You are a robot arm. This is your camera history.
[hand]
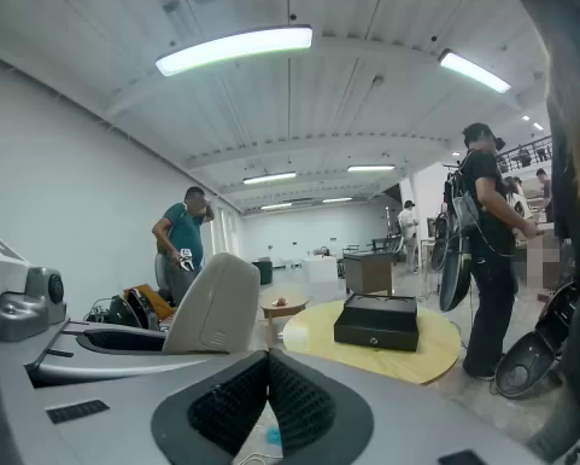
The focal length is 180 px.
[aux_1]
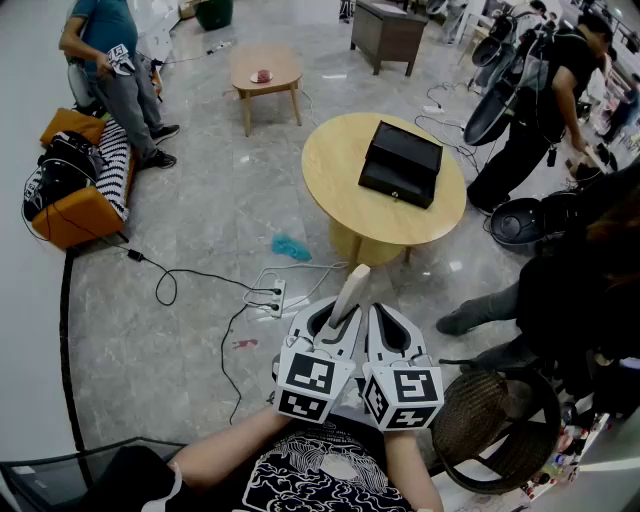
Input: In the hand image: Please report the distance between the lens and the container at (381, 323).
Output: 1.8 ft
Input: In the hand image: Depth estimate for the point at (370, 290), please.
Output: 8.2 ft
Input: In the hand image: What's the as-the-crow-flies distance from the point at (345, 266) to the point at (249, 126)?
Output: 9.3 ft
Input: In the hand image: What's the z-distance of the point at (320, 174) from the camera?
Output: 16.4 ft
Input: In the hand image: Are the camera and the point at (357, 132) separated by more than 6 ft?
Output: yes
